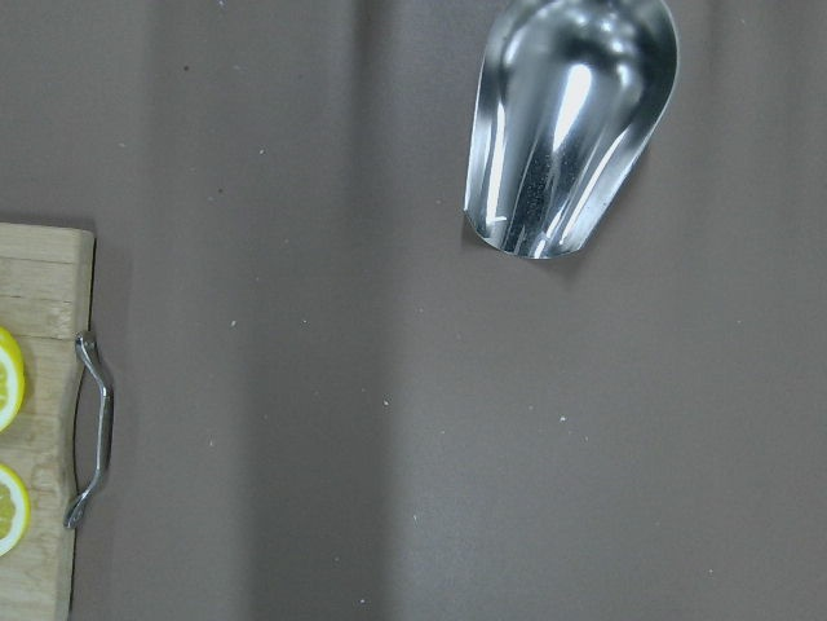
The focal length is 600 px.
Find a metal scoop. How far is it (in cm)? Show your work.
Pixel: (578, 71)
Opposite edges: (476, 112), (650, 137)
Size in pixels = √((650 − 476)² + (137 − 112)²) = 176 px
Real size ≈ 9.1 cm
Distance from the camera = focal length × real size / size in pixels = 600 × 9.1 / 176 = 31.0 cm
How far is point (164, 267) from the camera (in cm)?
36.0
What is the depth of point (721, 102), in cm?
33.6
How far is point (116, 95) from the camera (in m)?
0.360
